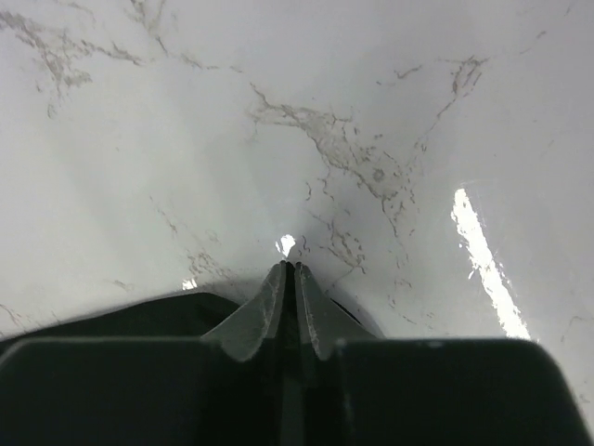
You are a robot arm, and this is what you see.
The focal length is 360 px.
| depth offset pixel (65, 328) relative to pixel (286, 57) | 7.4cm. |
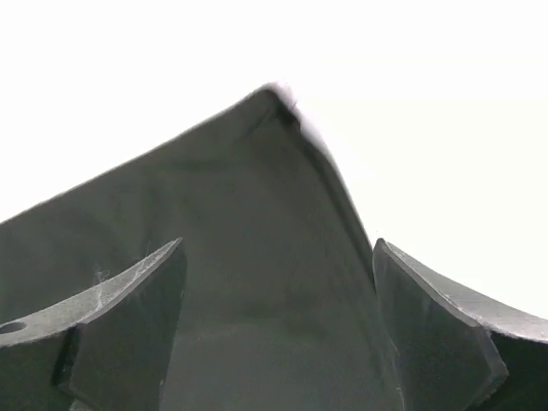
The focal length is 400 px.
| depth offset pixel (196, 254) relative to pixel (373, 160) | 4.3cm. |
